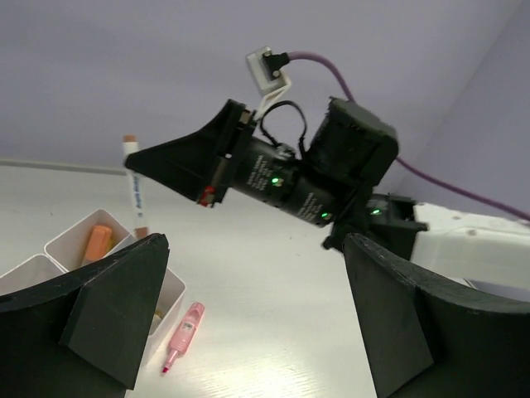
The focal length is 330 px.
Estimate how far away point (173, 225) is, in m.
0.626
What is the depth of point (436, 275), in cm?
9.3
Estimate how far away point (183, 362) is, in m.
0.433
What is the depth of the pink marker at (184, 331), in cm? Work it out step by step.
Actual span: about 11.1 cm
Edges: (166, 372), (198, 303)
Span in pixels = sqrt((198 - 166)^2 + (372 - 303)^2) = 76 px
Distance = focal length * actual span / span in pixels = 330 * 11.1 / 76 = 48.2 cm
